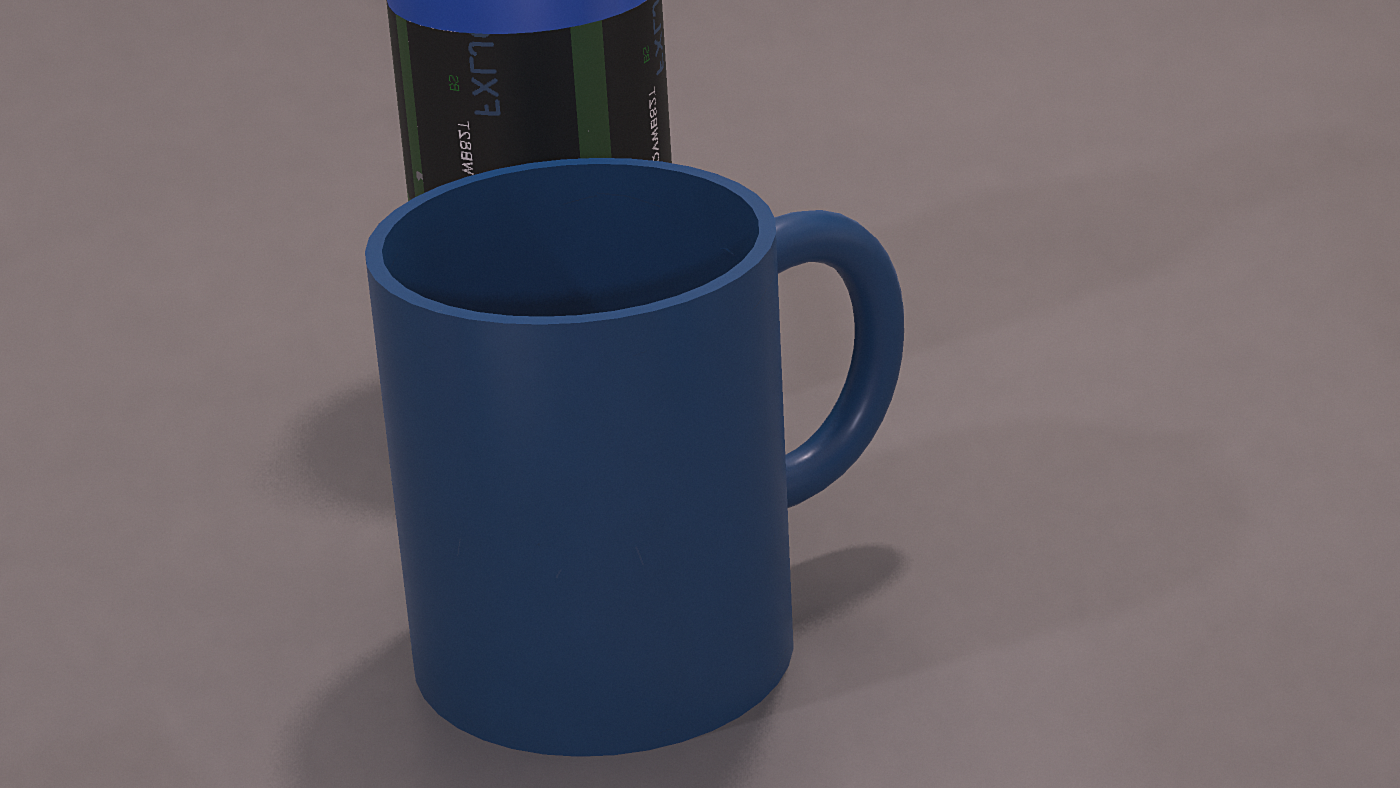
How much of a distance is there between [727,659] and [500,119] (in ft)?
0.425

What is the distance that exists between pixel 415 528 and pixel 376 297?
0.043 m

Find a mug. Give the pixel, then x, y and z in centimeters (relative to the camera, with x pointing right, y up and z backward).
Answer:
(606, 442), at (-1.6, -0.8, -45.3)

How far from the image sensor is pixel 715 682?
1.585 ft

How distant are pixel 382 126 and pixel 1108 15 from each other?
22.5 cm

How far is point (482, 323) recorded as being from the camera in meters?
0.446

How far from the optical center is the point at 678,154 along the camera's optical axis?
73.7 cm

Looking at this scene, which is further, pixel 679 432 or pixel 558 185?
pixel 558 185

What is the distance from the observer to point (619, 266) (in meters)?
0.514

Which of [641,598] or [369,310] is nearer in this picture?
[641,598]

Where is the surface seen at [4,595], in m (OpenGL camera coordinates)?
(-0.140, -0.041, -0.543)

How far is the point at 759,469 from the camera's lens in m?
0.476

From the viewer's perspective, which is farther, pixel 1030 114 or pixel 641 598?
pixel 1030 114

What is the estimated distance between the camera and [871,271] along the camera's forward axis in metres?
0.513

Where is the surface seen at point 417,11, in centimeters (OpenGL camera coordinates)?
(-5.7, 7.7, -54.5)

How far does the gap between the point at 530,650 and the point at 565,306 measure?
7.6 cm

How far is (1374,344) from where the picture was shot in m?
0.612

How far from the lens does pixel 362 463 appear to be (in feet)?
1.922
